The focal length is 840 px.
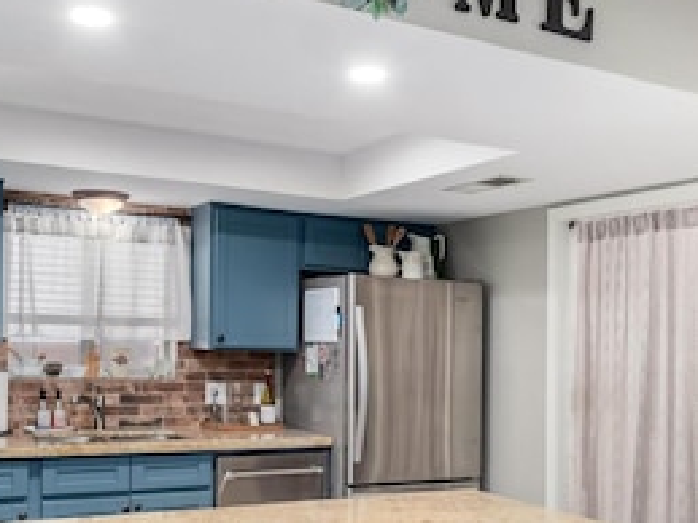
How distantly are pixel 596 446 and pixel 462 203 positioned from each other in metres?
1.43

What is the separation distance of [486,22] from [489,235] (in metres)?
2.87

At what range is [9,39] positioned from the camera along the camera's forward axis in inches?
85.8

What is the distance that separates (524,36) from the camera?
2294 mm

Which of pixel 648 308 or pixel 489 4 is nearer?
pixel 489 4

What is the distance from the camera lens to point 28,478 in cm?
367

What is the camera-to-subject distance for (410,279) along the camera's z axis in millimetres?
4877

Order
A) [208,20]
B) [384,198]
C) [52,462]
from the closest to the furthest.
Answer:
[208,20], [52,462], [384,198]

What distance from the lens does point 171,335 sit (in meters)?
4.71

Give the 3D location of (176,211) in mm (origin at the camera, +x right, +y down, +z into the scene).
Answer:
(-1005, -280, 4824)

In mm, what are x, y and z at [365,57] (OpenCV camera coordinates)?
(36, -550, 2360)

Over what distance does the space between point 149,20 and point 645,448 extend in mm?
3124

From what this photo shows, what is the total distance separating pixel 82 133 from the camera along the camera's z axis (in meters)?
3.83

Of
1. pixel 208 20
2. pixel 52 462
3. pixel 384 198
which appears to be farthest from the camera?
pixel 384 198

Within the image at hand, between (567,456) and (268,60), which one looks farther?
(567,456)

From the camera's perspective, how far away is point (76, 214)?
4.47 meters

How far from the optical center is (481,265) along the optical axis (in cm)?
507

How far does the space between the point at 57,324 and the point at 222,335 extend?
88 centimetres

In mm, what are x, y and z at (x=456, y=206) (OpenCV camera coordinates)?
(575, -291, 4709)

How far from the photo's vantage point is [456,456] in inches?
188

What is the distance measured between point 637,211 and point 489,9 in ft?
7.38

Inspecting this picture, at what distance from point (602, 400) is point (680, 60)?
216 cm

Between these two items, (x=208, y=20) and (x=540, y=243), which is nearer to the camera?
(x=208, y=20)
